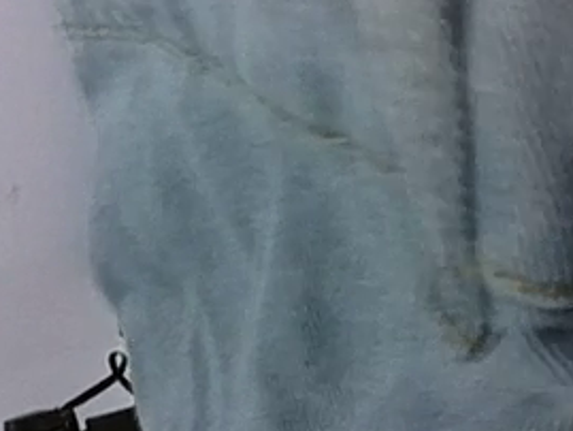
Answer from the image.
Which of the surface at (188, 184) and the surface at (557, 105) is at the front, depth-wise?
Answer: surface at (557, 105)
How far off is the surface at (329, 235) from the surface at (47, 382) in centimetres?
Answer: 68.7
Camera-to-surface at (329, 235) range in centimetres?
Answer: 11.3
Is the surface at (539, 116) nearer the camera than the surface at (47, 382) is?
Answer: Yep.
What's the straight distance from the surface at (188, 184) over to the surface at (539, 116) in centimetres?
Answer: 9.3
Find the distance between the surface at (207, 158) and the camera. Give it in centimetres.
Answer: 14.3
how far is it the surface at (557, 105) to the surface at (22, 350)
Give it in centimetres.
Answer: 71.6
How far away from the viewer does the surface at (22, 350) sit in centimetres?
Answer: 70.5
